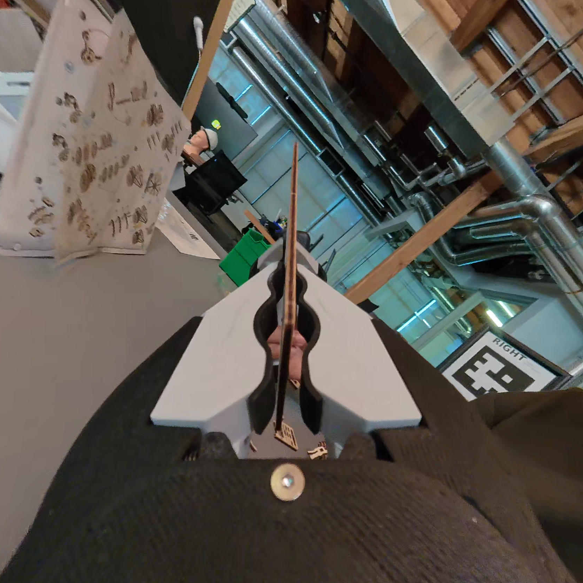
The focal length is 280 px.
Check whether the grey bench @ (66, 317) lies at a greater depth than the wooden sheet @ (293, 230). yes
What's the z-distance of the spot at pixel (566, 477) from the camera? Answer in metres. Maybe 0.268 m.
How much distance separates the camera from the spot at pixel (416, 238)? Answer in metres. Looks like 2.956 m.
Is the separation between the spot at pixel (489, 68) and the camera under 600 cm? yes
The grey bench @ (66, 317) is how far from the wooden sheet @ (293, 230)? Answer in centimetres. Roughly 16.6 cm.
